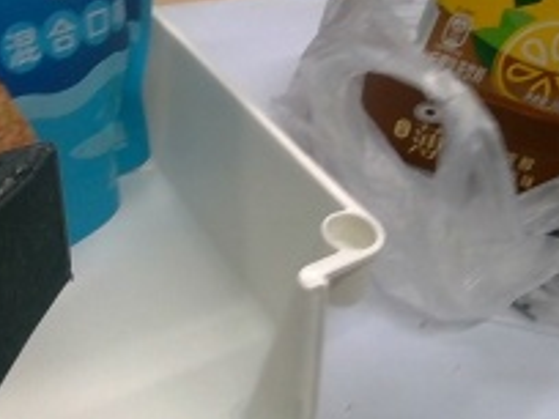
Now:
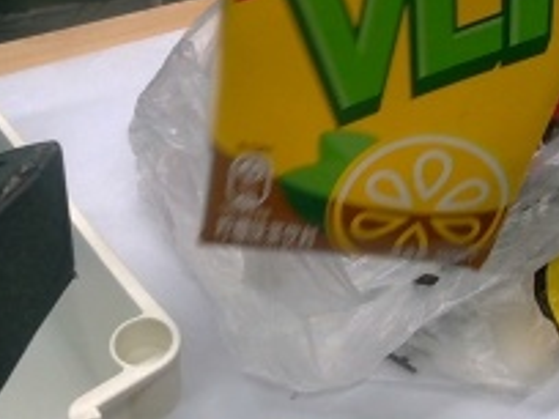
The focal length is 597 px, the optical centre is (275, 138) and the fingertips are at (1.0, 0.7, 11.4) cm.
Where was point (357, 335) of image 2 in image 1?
[498, 271]
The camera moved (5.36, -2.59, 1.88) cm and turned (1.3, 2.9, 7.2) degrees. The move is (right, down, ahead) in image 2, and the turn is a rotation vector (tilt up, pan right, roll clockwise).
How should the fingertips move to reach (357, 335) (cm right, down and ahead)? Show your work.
In image 1: (498, 271)
Lens distortion: small
Corrected for the turn = (498, 271) rotated by (-1.3, -2.9, -7.2) degrees = (481, 256)
Shift in x = 481 - 357 = 124 px
Pixels from centre = 481 - 275 = 206 px
Depth = (focal length * move right - pixels from centre * move ahead) / shift = (597 * 5.36 - 206 * 1.88) / 124 = (3199.92 - 387.28) / 124 = 2812.64 / 124 = 22.7 cm
Right of the camera = (x - centre x) * depth / focal length = (357 - 275) * 22.7 / 597 = 3.1 cm
Down from the camera = (y - centre y) * depth / focal length = (335 - 138) * 22.7 / 597 = 7.5 cm
Offset = (right, down, depth) - fingertips = (3.1, 7.5, 22.7) - (1.0, 0.7, 11.4) = (2.1, 6.8, 11.3) cm
If I closed now, would that point be between the fingertips? no
